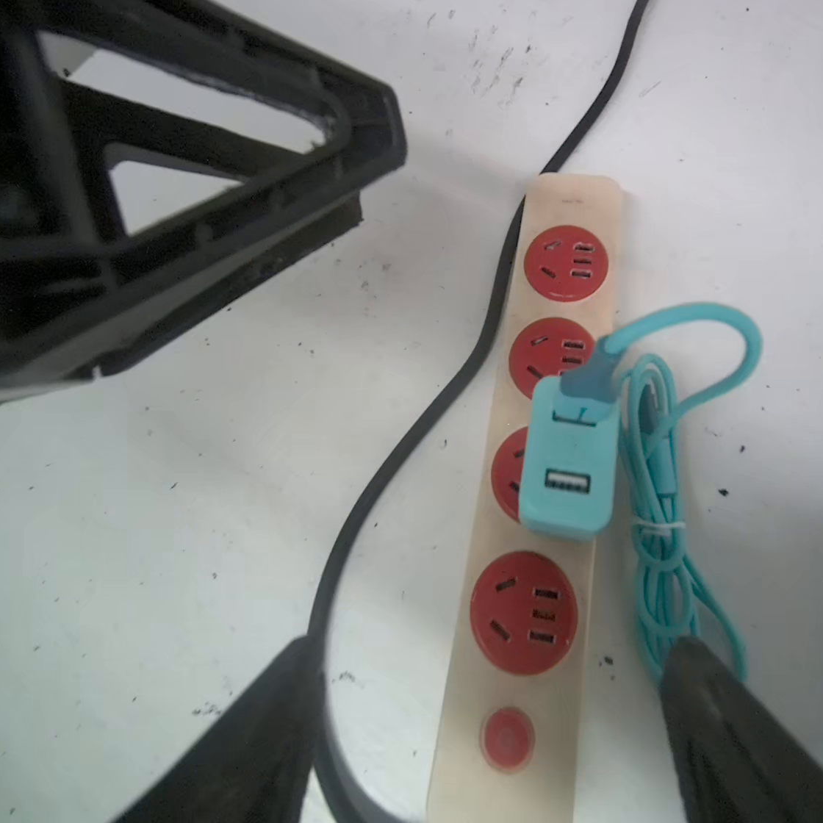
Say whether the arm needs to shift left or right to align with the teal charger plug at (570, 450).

Should be right.

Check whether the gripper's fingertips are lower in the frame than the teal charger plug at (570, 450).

Yes.

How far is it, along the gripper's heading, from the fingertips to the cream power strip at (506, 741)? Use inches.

1.2 inches.

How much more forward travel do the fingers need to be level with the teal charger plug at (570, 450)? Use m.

About 0.057 metres, forward only.

